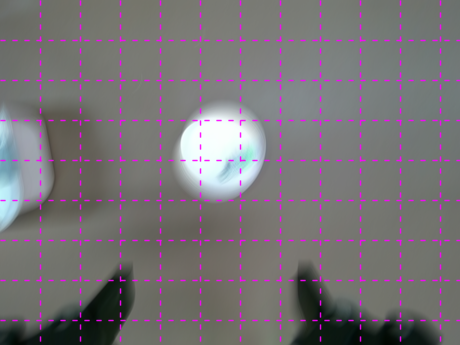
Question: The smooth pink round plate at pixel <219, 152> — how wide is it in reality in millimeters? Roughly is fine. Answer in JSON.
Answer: {"value_mm": 187}

